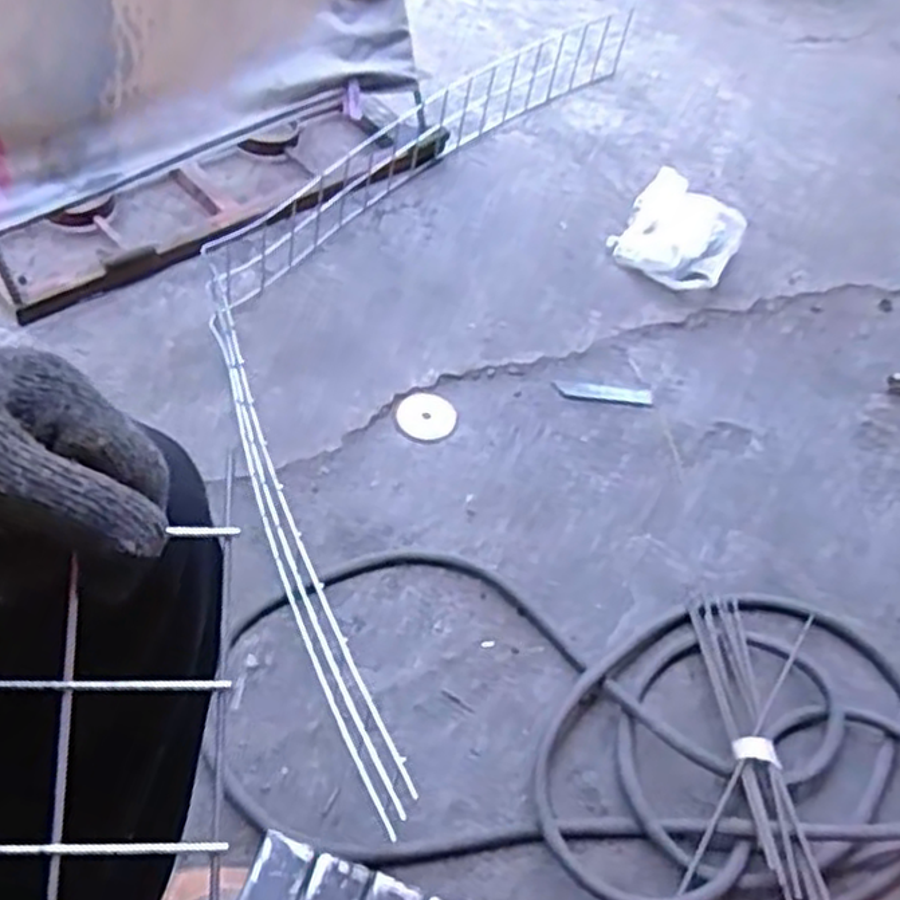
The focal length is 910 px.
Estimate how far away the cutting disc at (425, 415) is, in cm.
108.4
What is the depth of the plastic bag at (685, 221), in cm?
129.9
